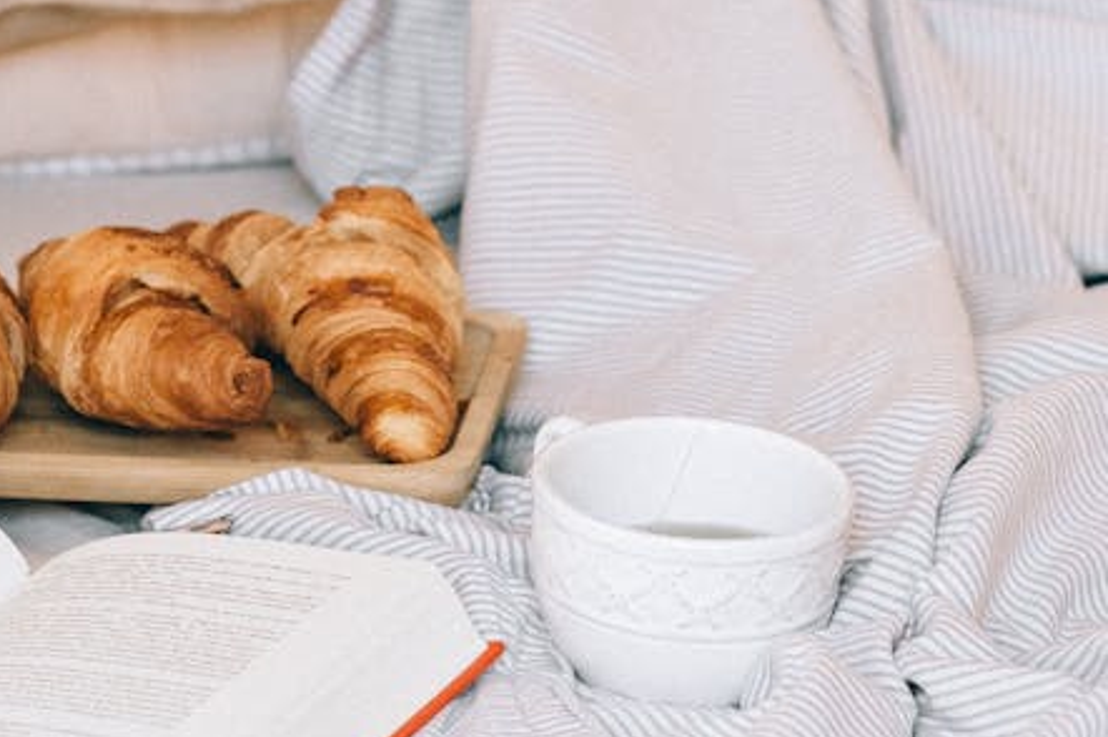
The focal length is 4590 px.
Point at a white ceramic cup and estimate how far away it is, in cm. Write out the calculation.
Location: (680, 550)
Edge pixels: (535, 557), (843, 540)
Apparent span = √((843 − 535)² + (557 − 540)²) = 308 px
True span ≈ 9.0 cm
Distance from the camera = focal length × true span / apparent span = 4590 × 9.0 / 308 = 134.1 cm
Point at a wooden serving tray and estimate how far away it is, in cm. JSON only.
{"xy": [86, 447], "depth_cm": 147.8}
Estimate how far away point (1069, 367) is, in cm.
150.0
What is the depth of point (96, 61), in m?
1.78
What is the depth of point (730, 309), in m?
1.54
